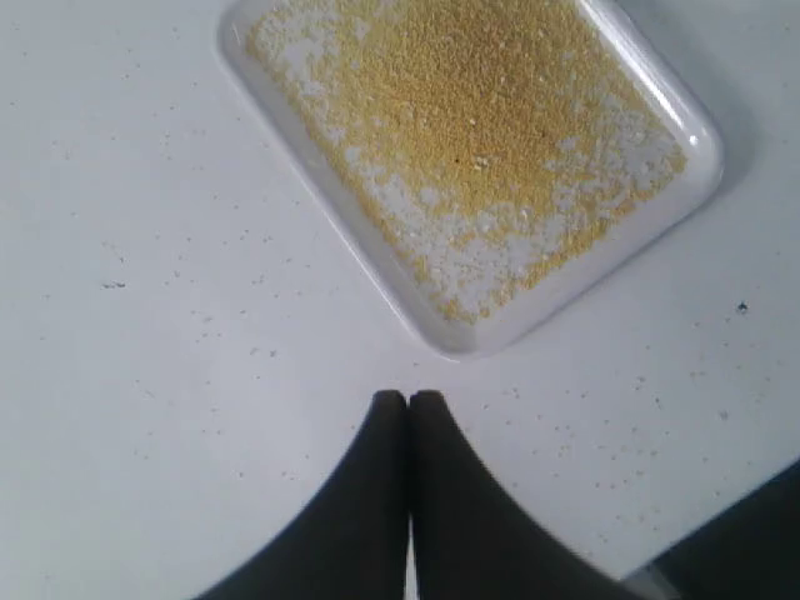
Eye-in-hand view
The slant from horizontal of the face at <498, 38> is 2°.
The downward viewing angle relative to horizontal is 81°.
